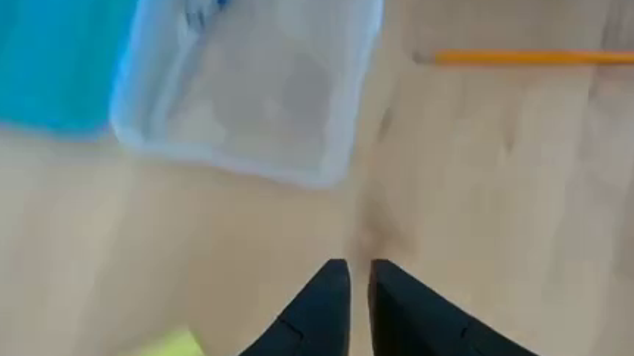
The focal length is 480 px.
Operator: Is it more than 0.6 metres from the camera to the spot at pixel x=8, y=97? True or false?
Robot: False
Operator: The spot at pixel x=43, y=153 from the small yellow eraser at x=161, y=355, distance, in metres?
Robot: 0.140 metres
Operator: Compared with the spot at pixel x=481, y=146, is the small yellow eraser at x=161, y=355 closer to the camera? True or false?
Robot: True
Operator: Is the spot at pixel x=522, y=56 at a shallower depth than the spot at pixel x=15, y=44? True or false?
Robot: False
